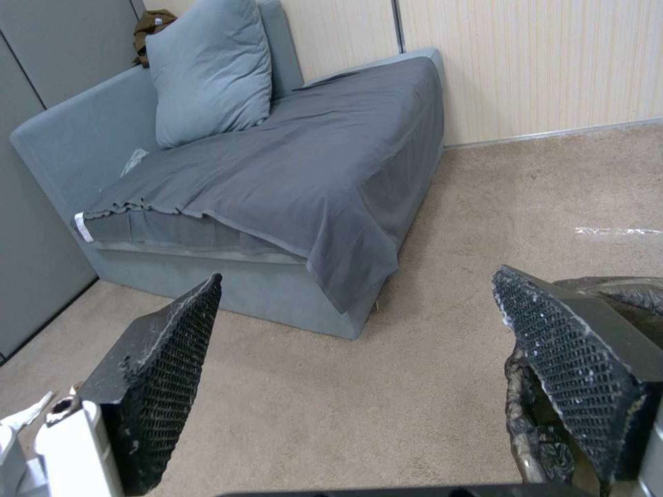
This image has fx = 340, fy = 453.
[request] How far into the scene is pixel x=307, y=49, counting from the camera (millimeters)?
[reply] Approximately 1257 millimeters.
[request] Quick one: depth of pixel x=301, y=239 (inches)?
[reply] Approximately 24.4 inches.
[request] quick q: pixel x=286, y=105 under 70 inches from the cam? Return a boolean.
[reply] True
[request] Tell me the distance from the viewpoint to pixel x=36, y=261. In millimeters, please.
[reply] Approximately 1233 millimeters.
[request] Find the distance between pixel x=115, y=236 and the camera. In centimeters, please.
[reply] Approximately 102.9 centimeters.
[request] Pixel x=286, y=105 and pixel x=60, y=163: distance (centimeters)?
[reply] Approximately 86.8 centimeters.
